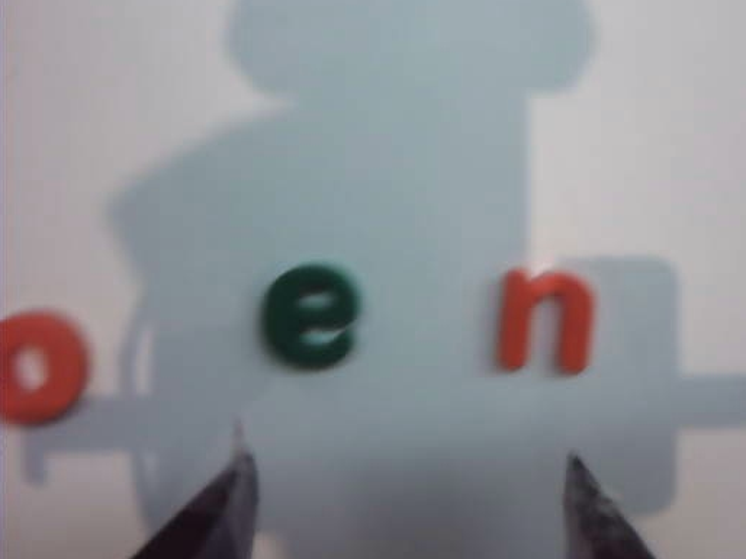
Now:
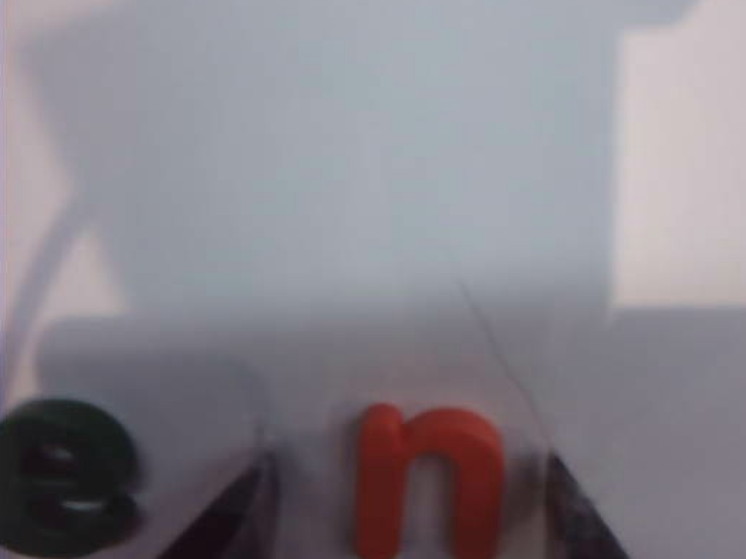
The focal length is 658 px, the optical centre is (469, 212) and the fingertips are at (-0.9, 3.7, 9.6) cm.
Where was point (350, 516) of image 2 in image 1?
[493, 344]
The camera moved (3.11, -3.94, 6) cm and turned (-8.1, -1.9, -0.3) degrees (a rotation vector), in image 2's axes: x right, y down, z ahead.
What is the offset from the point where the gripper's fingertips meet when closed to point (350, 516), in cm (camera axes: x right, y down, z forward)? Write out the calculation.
Same point in image 1: (493, 344)
Lens distortion: small
Corrected for the turn = (493, 344) rotated by (8.1, 1.9, 0.3) degrees = (514, 250)
Parallax in y = 250 − 516 = -266 px
Pixels from centre = 250 − 212 = 38 px
Depth = (focal length × move down − pixels from centre × move ahead) ÷ parallax = (658 × (-3.94) − 38 × 6) ÷ (-266) = (-2592.52 − 228) ÷ (-266) = -2820.52 ÷ (-266) = 10.6 cm
Right of the camera = (x − centre x) × depth ÷ focal length = (350 − 469) × 10.6 ÷ 658 = -1.9 cm
Down from the camera = (y − centre y) × depth ÷ focal length = (516 − 212) × 10.6 ÷ 658 = 4.9 cm
From the fingertips = (right, down, depth) − fingertips = (-1.9, 4.9, 10.6) − (-0.9, 3.7, 9.6) = (-1.0, 1.2, 1.0) cm
If I closed now, would that point be between the fingertips? maybe
